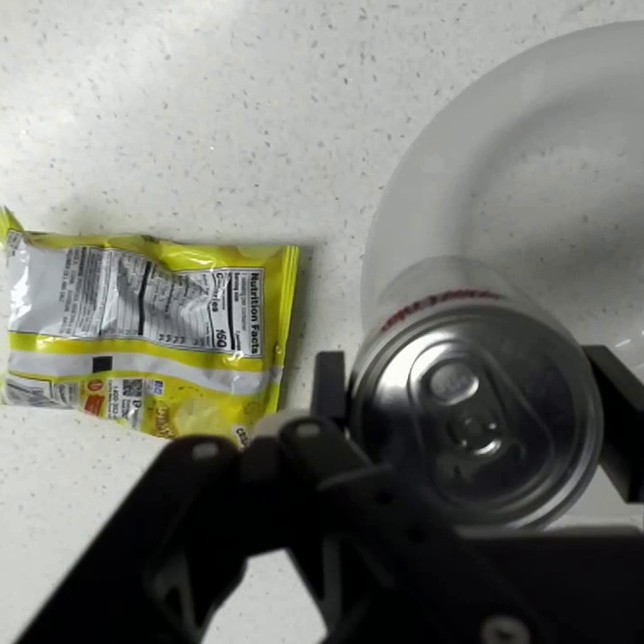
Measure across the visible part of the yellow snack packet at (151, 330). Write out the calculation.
Physical span: about 13.4 cm
Endpoints: (9, 312), (287, 349)
Span in the image = sqrt((287 - 9)^2 + (349 - 312)^2) = 280 px
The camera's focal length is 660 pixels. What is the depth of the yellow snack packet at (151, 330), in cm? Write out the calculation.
Depth = focal length * physical span / span in the image = 660 * 13.4 / 280 = 31.6 cm
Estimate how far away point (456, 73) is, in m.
0.318
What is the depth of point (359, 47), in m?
0.318
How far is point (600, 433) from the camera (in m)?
0.144
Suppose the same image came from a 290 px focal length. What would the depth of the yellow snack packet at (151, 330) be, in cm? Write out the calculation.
Depth = focal length * physical span / span in the image = 290 * 13.4 / 280 = 13.9 cm
